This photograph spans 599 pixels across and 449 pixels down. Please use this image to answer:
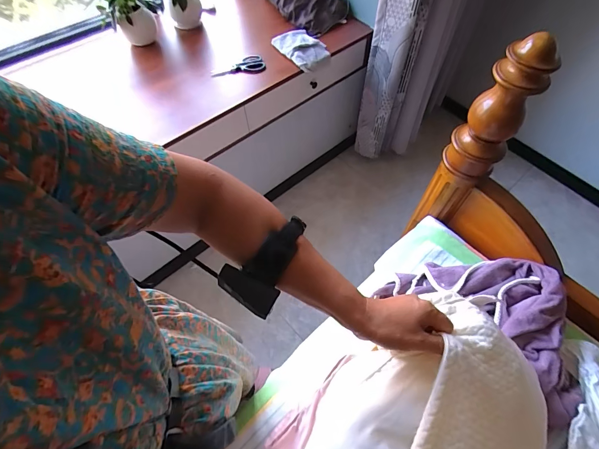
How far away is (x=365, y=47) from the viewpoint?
1348mm

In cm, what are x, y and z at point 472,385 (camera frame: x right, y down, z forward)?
(20.2, 18.7, 36.7)

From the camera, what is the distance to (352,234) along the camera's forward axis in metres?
1.518

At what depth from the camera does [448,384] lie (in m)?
0.359

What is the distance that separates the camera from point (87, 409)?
0.763 feet

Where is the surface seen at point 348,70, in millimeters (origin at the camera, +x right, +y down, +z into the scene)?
(215, -663, 1393)

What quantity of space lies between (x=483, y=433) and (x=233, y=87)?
4.025 feet

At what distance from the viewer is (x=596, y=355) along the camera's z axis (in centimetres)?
64.9

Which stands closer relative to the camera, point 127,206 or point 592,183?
point 127,206

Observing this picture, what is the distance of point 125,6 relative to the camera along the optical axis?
114.0 cm

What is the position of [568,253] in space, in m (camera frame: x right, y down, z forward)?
(1.385, 0.146, 1.586)

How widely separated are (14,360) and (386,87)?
1.453 m

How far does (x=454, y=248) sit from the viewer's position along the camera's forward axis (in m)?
0.828

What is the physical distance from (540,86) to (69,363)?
75.2 cm

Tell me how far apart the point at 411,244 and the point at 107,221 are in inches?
29.44

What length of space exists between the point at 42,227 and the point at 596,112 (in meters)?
2.326

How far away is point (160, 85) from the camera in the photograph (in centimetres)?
121.4

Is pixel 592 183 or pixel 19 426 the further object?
pixel 592 183

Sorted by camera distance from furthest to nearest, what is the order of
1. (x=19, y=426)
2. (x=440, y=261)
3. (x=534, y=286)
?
(x=440, y=261)
(x=534, y=286)
(x=19, y=426)

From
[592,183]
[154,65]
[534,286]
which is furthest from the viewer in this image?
[592,183]

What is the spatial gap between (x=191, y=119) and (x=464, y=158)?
0.908m

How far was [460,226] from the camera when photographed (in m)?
0.872

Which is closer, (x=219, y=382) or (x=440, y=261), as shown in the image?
(x=219, y=382)
